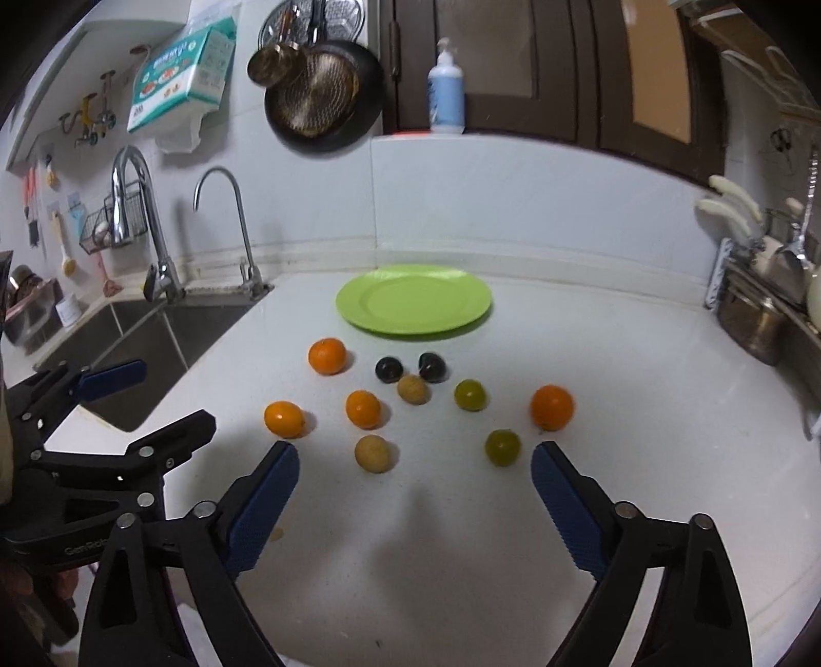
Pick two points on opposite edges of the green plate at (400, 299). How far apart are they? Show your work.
Physical size: about 21.4 cm
Edge pixels: (336, 299), (491, 299)
Size in the image = 491 - 336 = 155 px
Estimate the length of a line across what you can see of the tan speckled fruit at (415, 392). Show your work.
Physical size: about 3.1 cm
Edge pixels: (401, 378), (425, 402)
Size in the image = sqrt((425 - 401)^2 + (402 - 378)^2) = 34 px
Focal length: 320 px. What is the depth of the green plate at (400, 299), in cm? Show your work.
Depth = focal length * physical size / size in the image = 320 * 21.4 / 155 = 44.2 cm
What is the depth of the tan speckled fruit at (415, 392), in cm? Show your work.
Depth = focal length * physical size / size in the image = 320 * 3.1 / 34 = 29.2 cm
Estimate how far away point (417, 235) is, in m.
0.531
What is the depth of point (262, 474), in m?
0.082
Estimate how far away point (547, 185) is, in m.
0.439
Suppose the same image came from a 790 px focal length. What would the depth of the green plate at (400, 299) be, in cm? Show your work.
Depth = focal length * physical size / size in the image = 790 * 21.4 / 155 = 109.1 cm
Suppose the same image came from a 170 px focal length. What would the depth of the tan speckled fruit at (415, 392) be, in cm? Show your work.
Depth = focal length * physical size / size in the image = 170 * 3.1 / 34 = 15.5 cm
